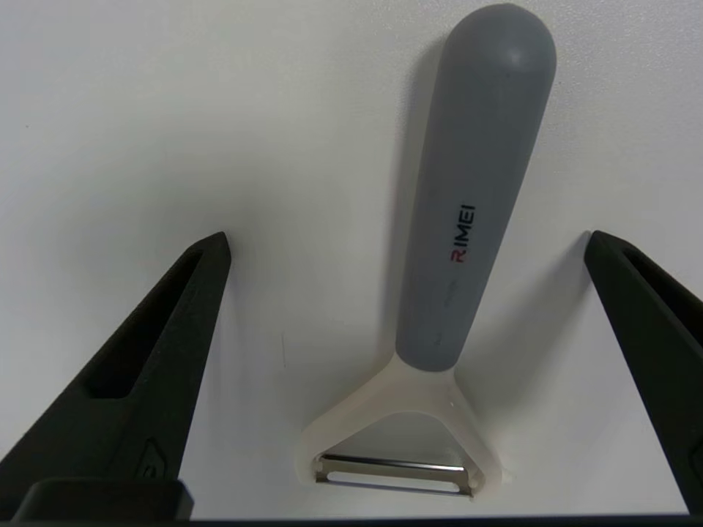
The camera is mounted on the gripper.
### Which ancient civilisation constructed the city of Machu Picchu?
The Inca civilisation

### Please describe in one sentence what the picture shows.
A peeler with a grey handle and a metal blade lies on a white surface between the two dark fingers of a gripper.

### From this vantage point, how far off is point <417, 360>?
12.1 cm

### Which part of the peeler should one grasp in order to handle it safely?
The grey handle

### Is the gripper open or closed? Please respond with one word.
Open

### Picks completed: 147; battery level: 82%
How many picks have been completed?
147 picks

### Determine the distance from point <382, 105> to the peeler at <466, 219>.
3.3 cm

